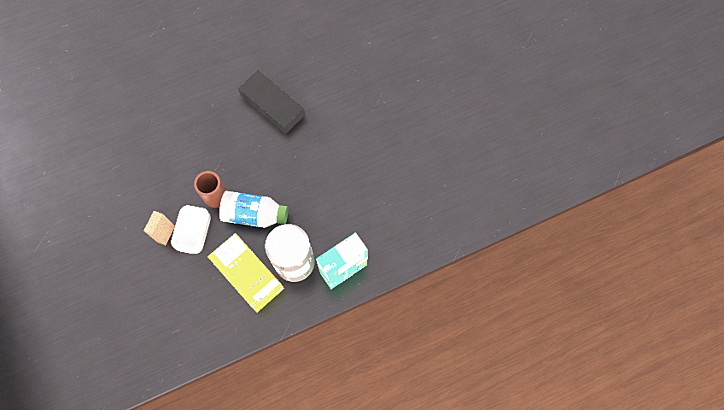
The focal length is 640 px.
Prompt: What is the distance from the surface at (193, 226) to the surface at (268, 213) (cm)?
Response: 13.7

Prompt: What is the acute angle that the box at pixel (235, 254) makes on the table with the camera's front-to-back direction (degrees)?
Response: 44

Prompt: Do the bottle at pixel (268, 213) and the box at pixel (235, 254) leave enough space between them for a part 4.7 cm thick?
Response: no

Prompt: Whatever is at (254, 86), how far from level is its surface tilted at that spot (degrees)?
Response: 0

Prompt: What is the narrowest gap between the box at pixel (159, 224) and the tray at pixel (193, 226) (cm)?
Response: 0.5

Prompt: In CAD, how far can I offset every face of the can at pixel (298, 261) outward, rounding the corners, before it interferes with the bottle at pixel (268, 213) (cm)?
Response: 2.9

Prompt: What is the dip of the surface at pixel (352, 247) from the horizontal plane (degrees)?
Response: 0

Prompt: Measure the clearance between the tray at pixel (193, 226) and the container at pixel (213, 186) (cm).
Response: 1.0

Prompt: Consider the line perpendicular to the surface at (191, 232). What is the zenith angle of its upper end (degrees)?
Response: 0

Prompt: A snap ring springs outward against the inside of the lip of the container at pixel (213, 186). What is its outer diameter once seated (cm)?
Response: 3.5

